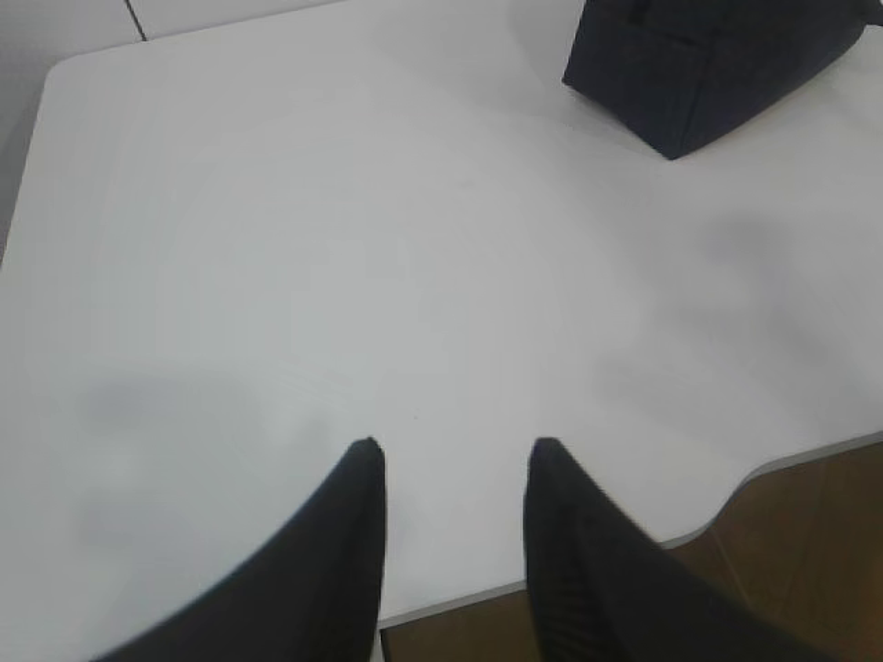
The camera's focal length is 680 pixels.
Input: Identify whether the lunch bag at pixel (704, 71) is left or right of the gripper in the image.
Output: Right.
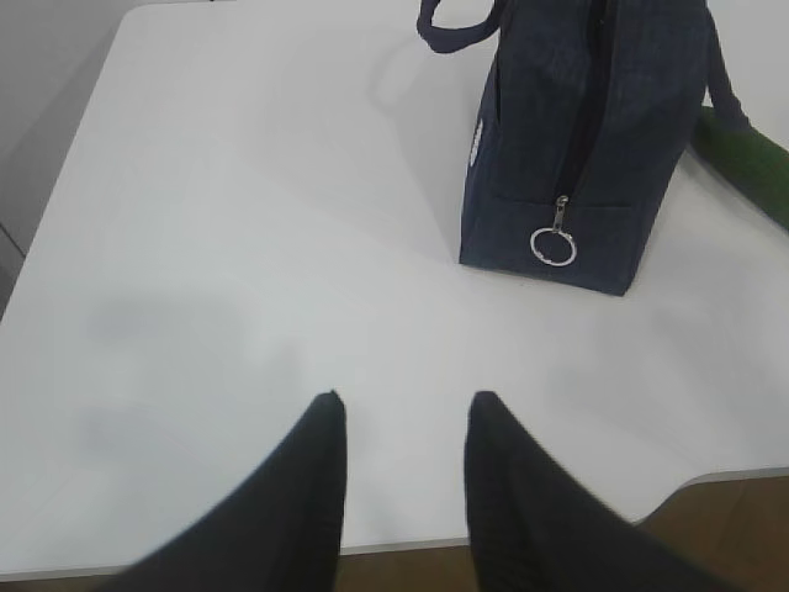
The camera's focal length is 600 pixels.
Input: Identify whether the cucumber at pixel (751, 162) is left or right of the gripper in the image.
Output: Right.
